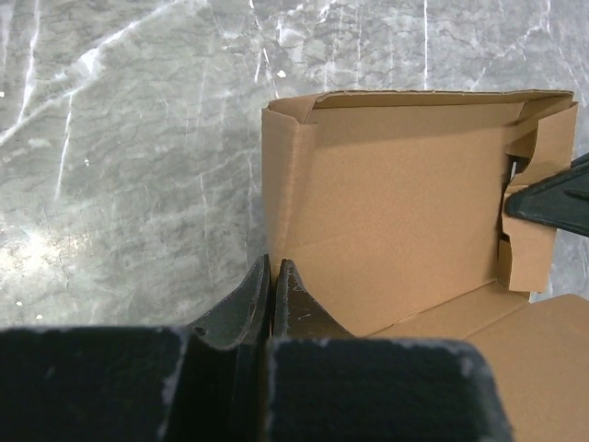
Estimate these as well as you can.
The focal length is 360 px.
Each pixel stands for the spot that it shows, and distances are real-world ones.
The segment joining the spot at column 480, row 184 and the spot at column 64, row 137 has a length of 24.3 cm.
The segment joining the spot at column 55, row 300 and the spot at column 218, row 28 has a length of 19.5 cm.
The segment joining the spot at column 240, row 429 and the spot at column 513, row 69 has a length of 47.2 cm.
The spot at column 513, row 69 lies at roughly 40.0 cm from the camera.
